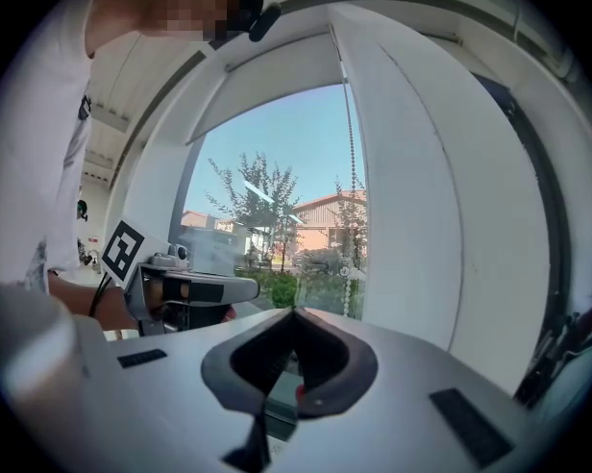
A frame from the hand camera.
How far from the camera would you say the point at column 248, row 286 is?
15.0 cm.
Work out how much farther the point at column 180, row 139 lies from the camera than the point at column 346, row 338 does.
45.8 cm.
Please verify whether the lens is less than 30 cm from the point at column 192, row 289.
Yep.
how far past the point at column 242, row 300 is the point at column 216, row 314, depth-wise
2.5 cm.
Range to the point at column 224, row 347?
5.2 cm.
